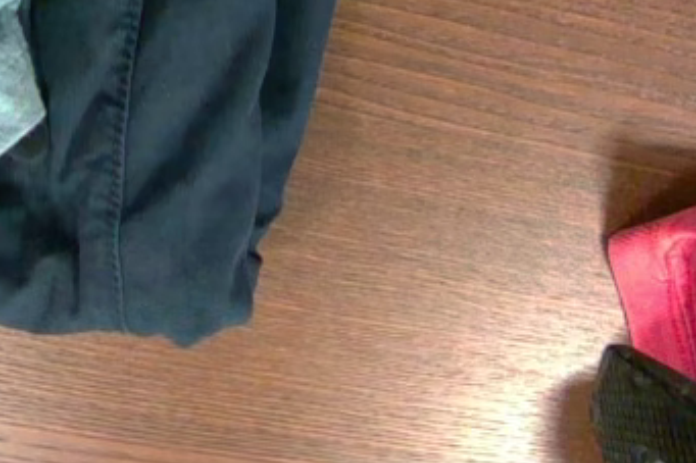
The forward offset of the dark navy garment at x=174, y=88 from the gripper's fingertips along the gripper's pointing direction is 9.4 cm.
I need to move sideways to line up with the dark navy garment at x=174, y=88, and the move is 2.7 cm left.
